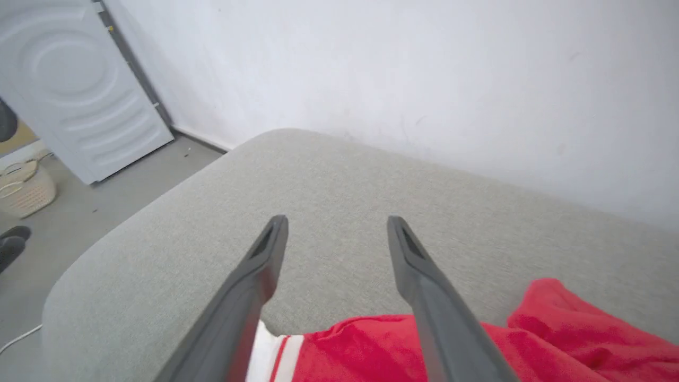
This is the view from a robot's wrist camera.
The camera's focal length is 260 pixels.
Question: What is the distance between the camera and the point at 81,284? Tell me briefly.
Answer: Depth: 12.4 inches.

Question: What is the distance between the camera and the point at 233,126? Tell me briefly.
Answer: Depth: 42.2 inches.

Question: What is the distance between the camera and the point at 333,102? Tell me briefly.
Answer: Depth: 24.9 inches.

Question: What is the distance between the camera and the point at 386,127? Tell me briefly.
Answer: Depth: 22.6 inches.

Question: What is the distance between the camera and the point at 318,103? Tell me briefly.
Answer: Depth: 26.2 inches.

Question: What is the distance between the camera and the point at 585,109? Tell me briefly.
Answer: Depth: 13.1 inches.

